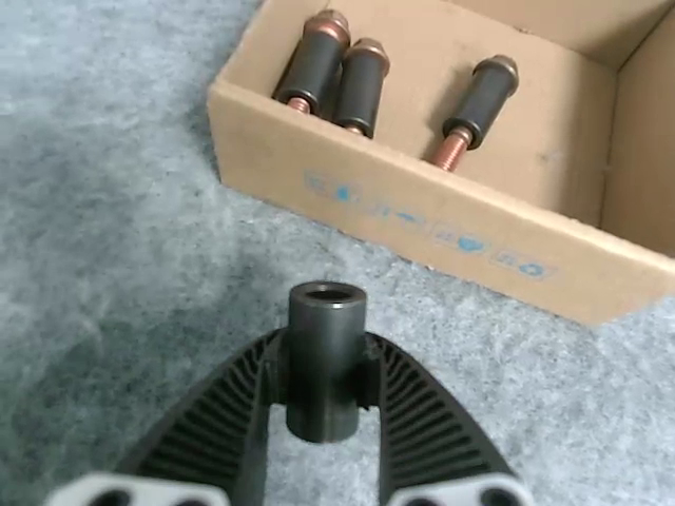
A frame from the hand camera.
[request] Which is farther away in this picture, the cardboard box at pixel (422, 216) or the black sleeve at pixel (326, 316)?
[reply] Looking at the cardboard box at pixel (422, 216) and the black sleeve at pixel (326, 316), the one further back is the cardboard box.
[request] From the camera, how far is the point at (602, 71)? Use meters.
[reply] The range from the camera to the point at (602, 71) is 0.240m.
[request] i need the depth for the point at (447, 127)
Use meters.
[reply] Relative to the camera, the point at (447, 127) sits at a depth of 0.198m.
